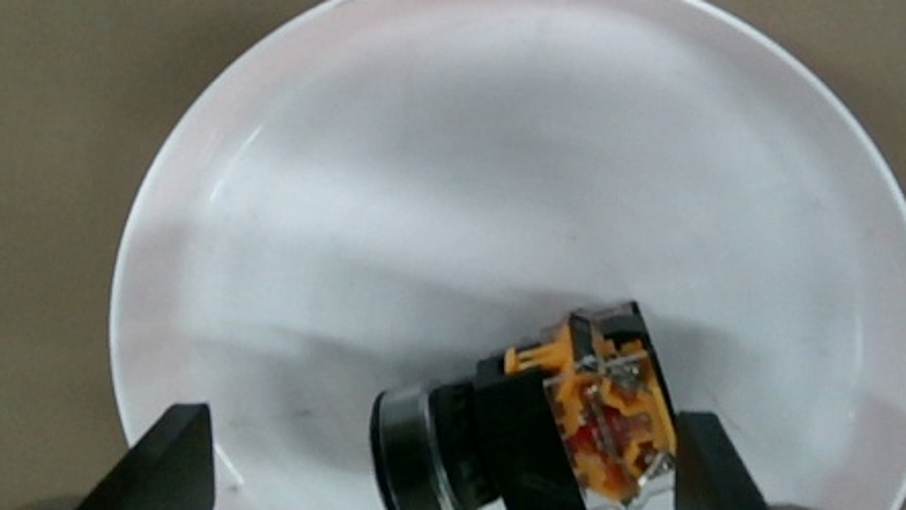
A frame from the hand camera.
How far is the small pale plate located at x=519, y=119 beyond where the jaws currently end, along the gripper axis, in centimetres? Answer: 2.5
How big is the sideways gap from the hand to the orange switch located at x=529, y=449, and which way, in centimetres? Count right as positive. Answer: +1.6
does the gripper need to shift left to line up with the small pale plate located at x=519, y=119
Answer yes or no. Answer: No.
